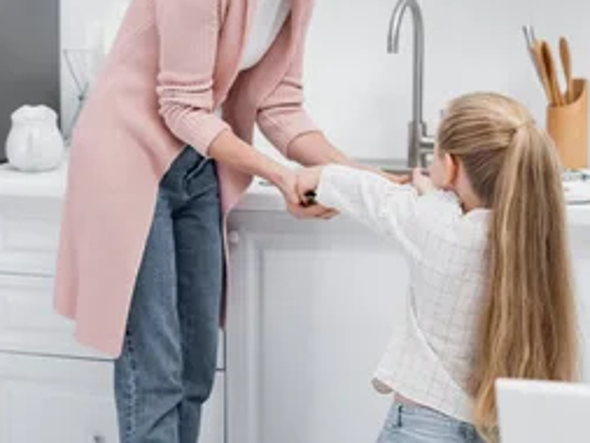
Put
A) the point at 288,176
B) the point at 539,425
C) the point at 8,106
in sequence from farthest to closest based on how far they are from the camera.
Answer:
the point at 8,106 → the point at 288,176 → the point at 539,425

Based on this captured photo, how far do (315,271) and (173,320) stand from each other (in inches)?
12.7

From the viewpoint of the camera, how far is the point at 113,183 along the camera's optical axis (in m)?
3.11

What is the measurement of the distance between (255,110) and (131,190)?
311 millimetres

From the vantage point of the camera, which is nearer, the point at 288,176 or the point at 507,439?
the point at 507,439

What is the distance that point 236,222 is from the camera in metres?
3.39

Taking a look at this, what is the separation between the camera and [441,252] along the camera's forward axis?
255 centimetres

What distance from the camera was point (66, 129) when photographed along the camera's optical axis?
155 inches

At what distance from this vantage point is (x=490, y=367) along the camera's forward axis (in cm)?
251

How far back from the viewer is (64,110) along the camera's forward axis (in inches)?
154

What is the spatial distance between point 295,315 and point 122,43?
0.62 metres

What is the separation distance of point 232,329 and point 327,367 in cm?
19

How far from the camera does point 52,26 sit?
12.6 feet

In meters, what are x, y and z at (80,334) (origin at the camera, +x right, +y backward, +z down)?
(-0.37, -3.18, 0.20)

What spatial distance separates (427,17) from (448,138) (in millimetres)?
1263

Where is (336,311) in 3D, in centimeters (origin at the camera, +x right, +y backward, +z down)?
(8, -339, 17)

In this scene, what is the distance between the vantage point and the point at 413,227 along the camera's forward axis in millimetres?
2597

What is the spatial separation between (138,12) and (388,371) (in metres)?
0.86

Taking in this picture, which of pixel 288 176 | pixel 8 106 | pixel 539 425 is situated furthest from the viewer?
pixel 8 106

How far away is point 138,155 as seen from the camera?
312 cm

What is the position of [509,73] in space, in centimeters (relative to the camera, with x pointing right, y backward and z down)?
(43, -375, -30)

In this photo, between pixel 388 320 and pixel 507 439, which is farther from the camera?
pixel 388 320

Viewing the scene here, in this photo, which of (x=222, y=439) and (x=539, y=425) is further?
(x=222, y=439)
